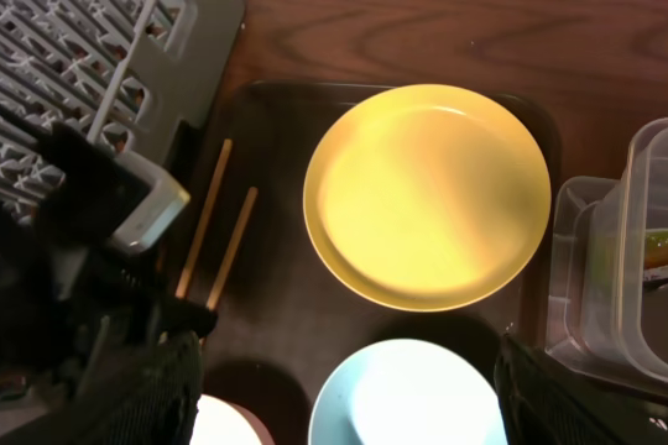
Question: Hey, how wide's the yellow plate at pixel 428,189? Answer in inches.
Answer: 7.3

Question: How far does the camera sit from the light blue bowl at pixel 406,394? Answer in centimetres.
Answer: 27.9

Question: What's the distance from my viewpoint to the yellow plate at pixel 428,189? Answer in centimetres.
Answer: 32.3

